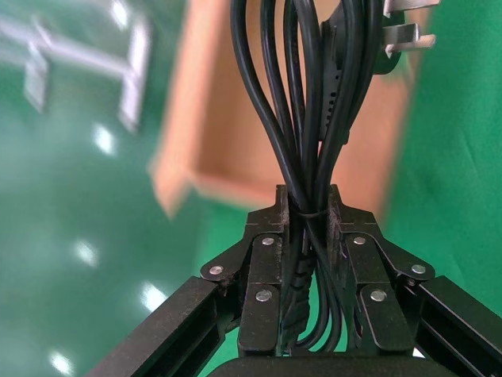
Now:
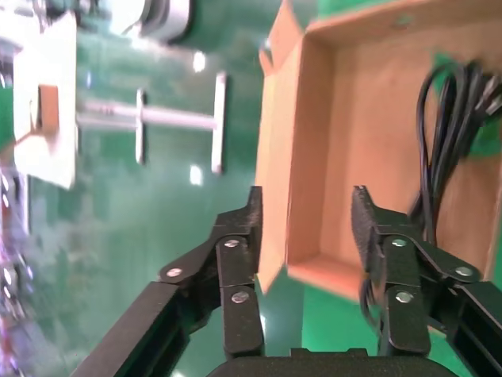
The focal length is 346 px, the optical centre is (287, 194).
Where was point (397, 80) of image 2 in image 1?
hidden
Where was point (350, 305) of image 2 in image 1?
hidden
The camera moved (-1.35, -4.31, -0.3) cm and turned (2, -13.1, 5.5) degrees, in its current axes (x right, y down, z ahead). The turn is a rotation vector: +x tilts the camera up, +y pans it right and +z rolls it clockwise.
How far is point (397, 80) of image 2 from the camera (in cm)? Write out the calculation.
Same point in image 1: hidden, so can't triangulate
Depth by eye ≈ 29.3 cm
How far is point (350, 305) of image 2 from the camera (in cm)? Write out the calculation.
Same point in image 1: hidden, so can't triangulate
Depth by eye ≈ 34.9 cm
